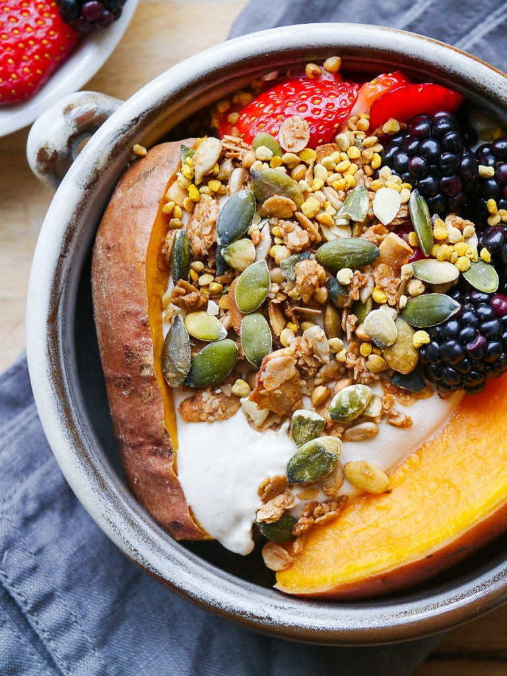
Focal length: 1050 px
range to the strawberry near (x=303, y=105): 215 millimeters
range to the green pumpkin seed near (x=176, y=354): 211 millimeters
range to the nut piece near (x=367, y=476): 210 millimeters
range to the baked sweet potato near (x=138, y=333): 209 millimeters
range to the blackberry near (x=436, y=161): 208 millimeters
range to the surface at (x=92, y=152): 217 millimeters
